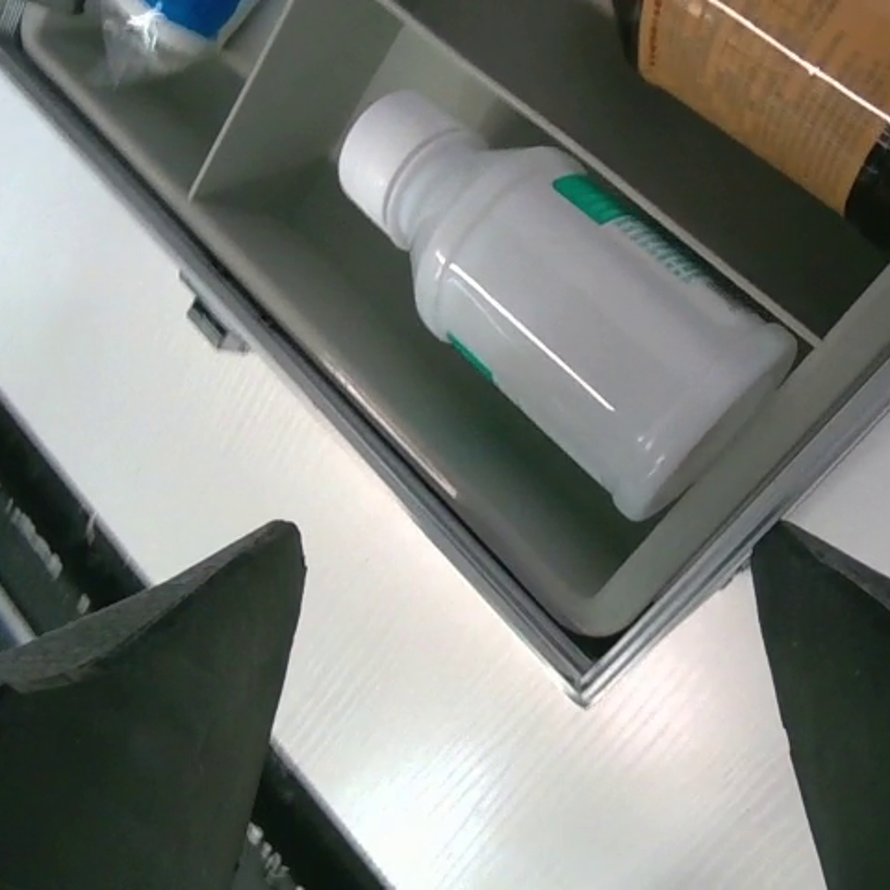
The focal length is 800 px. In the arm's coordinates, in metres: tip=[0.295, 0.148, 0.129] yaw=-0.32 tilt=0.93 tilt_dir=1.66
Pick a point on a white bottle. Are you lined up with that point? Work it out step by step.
White bottle: at (584, 316)
Spot straight below the gripper: (569, 522)
Offset right in the image ≈ 0.013 m
Offset up in the image ≈ 0.040 m
Image right, in the arm's axes = (cos(yaw), sin(yaw)) = (cos(-0.32), sin(-0.32)) = (0.949, -0.315)
Image up, in the arm's axes = (-sin(yaw), cos(yaw)) = (0.315, 0.949)
Move = offset right × image right + offset up × image up = 0.013 × (0.949, -0.315) + 0.040 × (0.315, 0.949) = (0.025, 0.034) m
Target = tip + move = (0.295, 0.148) + (0.025, 0.034) = (0.320, 0.182) m
Distance to move = √(0.025² + 0.034²) = 0.042 m
Lined up (within 0.02 m)? 0.042 ≥ 0.02, so no
